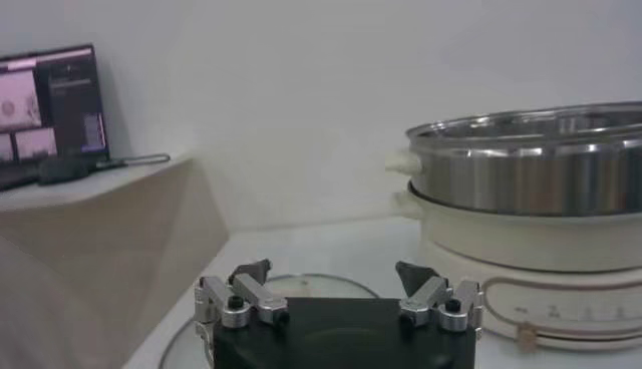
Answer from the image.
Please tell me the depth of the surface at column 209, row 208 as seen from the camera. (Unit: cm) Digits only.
77.8

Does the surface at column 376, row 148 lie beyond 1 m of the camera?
No

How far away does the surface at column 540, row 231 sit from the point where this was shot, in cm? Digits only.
29.5

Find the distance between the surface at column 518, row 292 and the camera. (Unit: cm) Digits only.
32.3

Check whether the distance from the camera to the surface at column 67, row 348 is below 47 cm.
No

